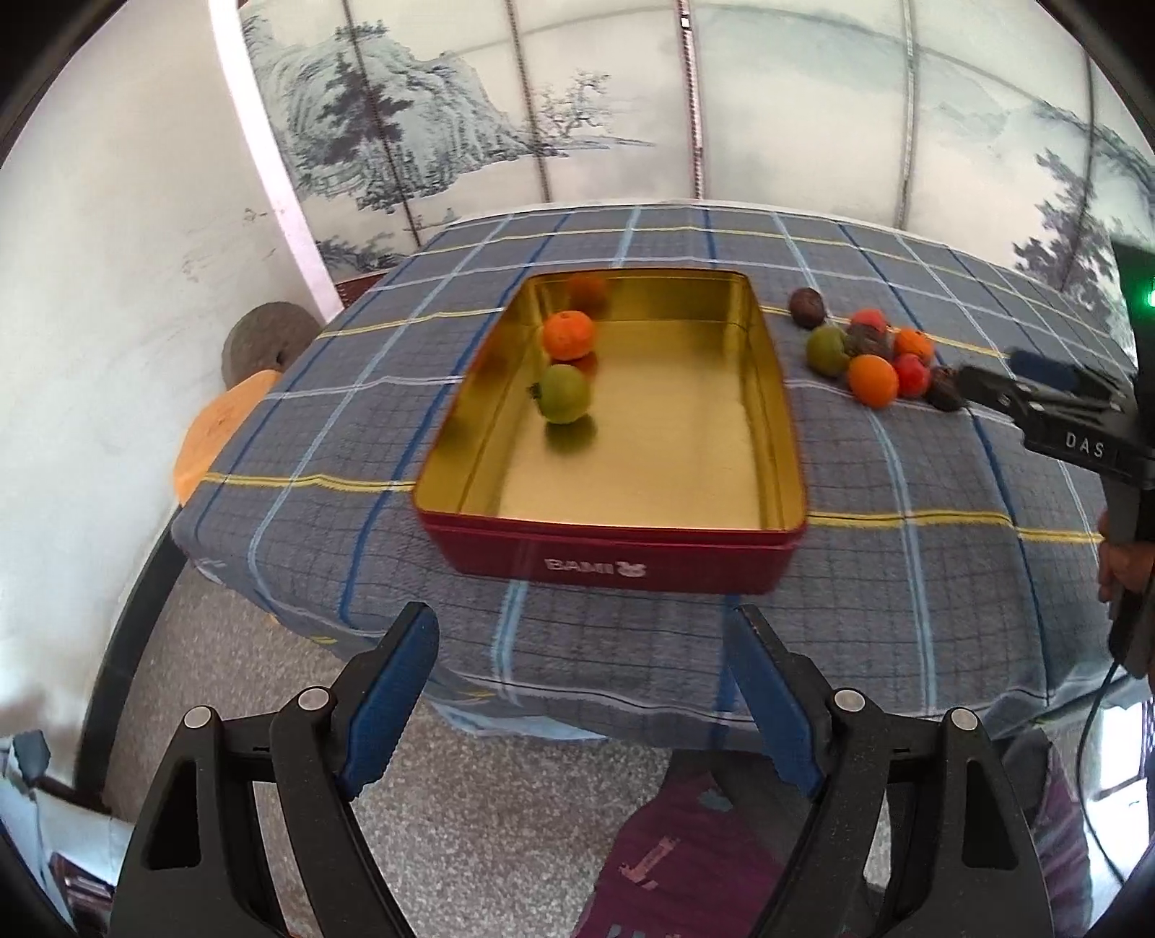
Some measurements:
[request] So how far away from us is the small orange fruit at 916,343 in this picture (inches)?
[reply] 10.2 inches
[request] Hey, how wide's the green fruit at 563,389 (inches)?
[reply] 1.3 inches
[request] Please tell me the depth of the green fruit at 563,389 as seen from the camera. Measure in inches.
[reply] 10.1 inches
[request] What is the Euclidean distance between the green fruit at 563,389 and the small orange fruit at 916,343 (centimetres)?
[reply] 27.8 centimetres
